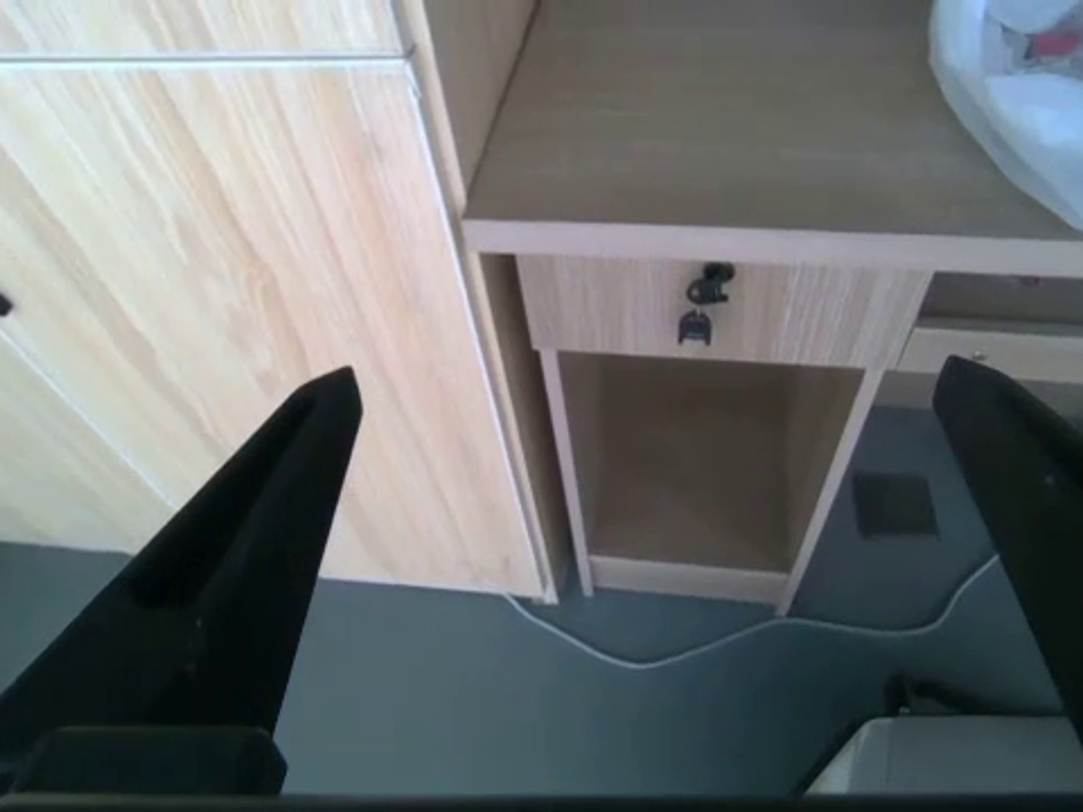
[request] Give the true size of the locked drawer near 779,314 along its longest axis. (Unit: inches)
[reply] Approx. 11.6 in.
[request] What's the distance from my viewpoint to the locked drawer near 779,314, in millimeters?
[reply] Approx. 564 mm.
